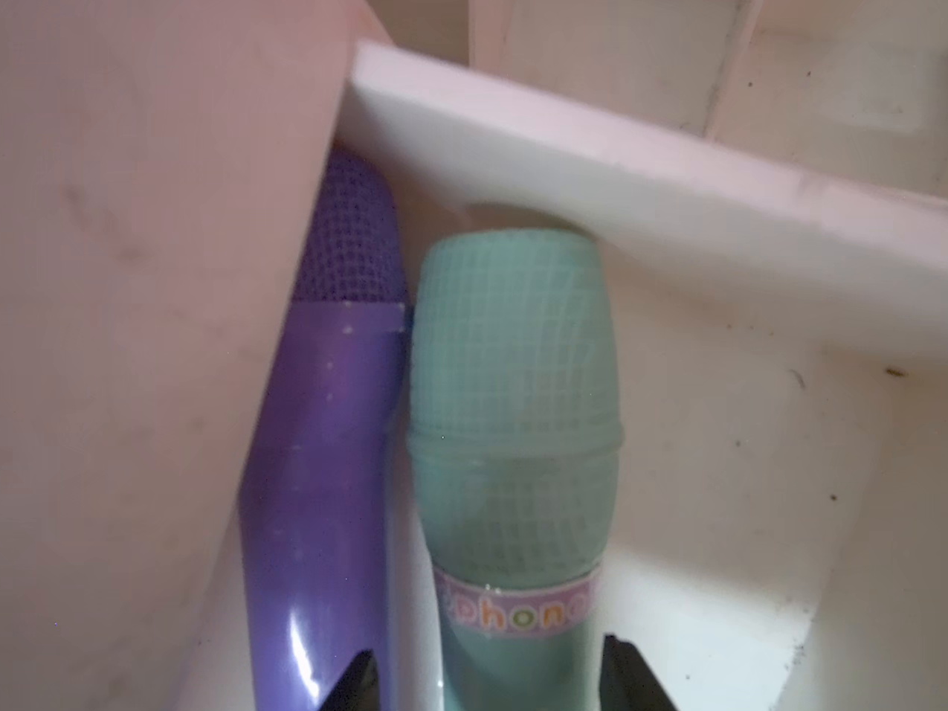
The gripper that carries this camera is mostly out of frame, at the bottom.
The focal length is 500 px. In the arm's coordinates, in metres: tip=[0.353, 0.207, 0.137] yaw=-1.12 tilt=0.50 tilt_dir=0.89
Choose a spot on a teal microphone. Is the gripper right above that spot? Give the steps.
Teal microphone: at (490, 291)
Where the gripper would land: (498, 665)
Gap right in the picture ≈ -0.002 m
Gap up in the picture ≈ 0.069 m
Picture right, in the arm's axes = (cos(yaw), sin(yaw)) = (cos(-1.12), sin(-1.12)) = (0.436, -0.900)
Picture up, in the arm's axes = (-sin(yaw), cos(yaw)) = (0.900, 0.436)
Move = gap right × picture right + gap up × picture up = -0.002 × (0.436, -0.900) + 0.069 × (0.900, 0.436) = (0.061, 0.032) m
New position = tip + move = (0.353, 0.207) + (0.061, 0.032) = (0.414, 0.239) m
Length of the move = √(0.061² + 0.032²) = 0.069 m
Lined up (within 0.02 m)? 0.069 ≥ 0.02, so no
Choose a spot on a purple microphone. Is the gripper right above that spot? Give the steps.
Purple microphone: at (311, 490)
Where the gripper would land: (498, 665)
Gap right in the picture ≈ -0.039 m
Gap up in the picture ≈ 0.031 m
Picture right, in the arm's axes = (cos(yaw), sin(yaw)) = (cos(-1.12), sin(-1.12)) = (0.436, -0.900)
Picture up, in the arm's axes = (-sin(yaw), cos(yaw)) = (0.900, 0.436)
Move = gap right × picture right + gap up × picture up = -0.039 × (0.436, -0.900) + 0.031 × (0.900, 0.436) = (0.011, 0.049) m
New position = tip + move = (0.353, 0.207) + (0.011, 0.049) = (0.364, 0.256) m
Length of the move = √(0.011² + 0.049²) = 0.050 m
Lined up (within 0.02 m)? 0.050 ≥ 0.02, so no
